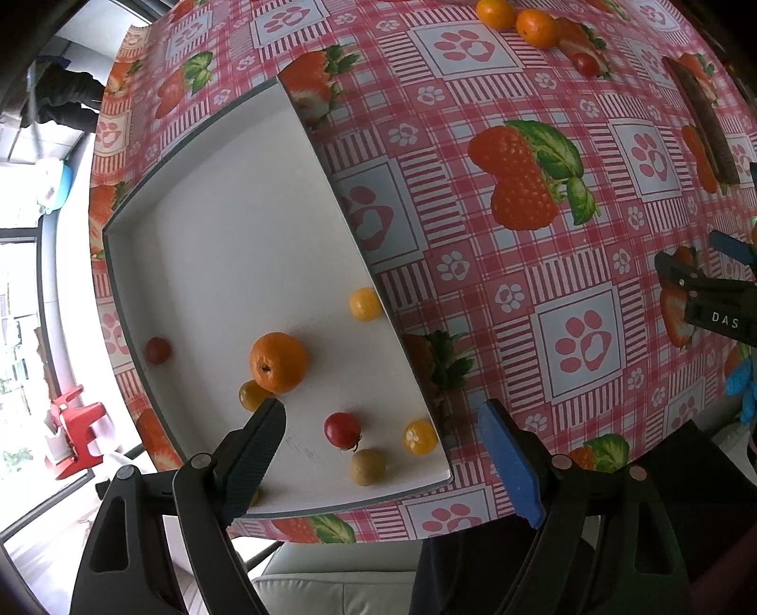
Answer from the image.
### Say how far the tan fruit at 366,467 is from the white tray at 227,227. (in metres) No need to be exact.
Around 0.20 metres.

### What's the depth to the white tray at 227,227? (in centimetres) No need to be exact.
Around 19 centimetres.

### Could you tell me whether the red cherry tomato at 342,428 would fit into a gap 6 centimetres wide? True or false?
True.

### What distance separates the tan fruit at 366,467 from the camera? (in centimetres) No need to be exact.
Around 18 centimetres.

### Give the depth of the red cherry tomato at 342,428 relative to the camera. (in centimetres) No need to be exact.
Around 18 centimetres.

